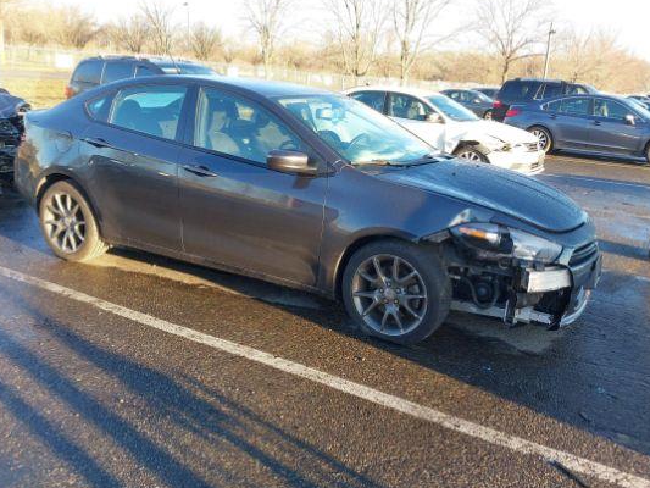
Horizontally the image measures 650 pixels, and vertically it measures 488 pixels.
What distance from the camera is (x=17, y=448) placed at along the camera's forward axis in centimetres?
291

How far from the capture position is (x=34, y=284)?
16.3 feet

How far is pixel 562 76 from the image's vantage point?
51.7 meters

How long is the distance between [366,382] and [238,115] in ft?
7.32

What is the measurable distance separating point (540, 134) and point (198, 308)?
12.7m

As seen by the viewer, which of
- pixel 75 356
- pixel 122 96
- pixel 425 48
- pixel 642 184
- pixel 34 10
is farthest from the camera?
pixel 34 10

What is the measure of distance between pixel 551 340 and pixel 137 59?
447 inches

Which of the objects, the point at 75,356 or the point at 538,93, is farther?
the point at 538,93

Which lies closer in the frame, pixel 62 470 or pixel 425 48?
pixel 62 470

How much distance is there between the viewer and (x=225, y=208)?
4.51 metres

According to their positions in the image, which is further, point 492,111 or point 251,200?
point 492,111

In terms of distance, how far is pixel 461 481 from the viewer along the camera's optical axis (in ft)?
8.98

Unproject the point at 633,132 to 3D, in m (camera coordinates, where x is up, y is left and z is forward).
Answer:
(2.56, -7.07, 13.92)

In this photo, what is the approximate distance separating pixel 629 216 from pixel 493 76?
47712 mm

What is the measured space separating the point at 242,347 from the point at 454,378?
135 centimetres

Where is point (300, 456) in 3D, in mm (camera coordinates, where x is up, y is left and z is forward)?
(-989, 113, 2885)

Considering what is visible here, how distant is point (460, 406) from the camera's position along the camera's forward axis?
11.0ft

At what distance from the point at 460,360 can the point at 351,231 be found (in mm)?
1077

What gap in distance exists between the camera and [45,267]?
5.37 metres

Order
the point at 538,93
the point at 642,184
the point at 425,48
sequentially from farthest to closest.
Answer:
the point at 425,48 → the point at 538,93 → the point at 642,184

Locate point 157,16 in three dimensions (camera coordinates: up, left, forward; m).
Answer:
(14.91, 10.94, 40.54)

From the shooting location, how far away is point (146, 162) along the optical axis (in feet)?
15.9

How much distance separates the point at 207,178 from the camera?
4.56 meters
